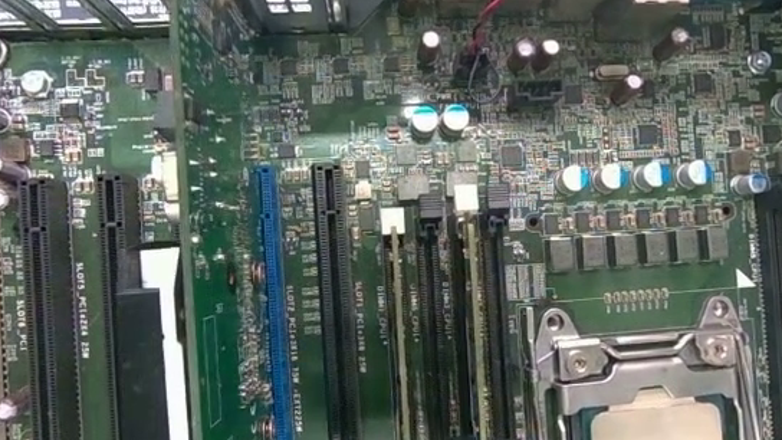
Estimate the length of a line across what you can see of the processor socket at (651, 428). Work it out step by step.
True size ≈ 7.4 cm
Endpoints: (534, 437), (758, 421)
Size in the image = √((758 - 534)² + (437 - 421)²) = 225 px
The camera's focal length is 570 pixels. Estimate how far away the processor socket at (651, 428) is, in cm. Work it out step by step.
Depth = focal length · true size / size in the image = 570 · 7.4 / 225 = 18.7 cm
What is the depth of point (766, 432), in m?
0.187
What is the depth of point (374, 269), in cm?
17.6
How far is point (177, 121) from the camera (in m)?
0.104
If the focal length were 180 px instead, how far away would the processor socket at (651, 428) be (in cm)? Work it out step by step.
Depth = focal length · true size / size in the image = 180 · 7.4 / 225 = 5.9 cm
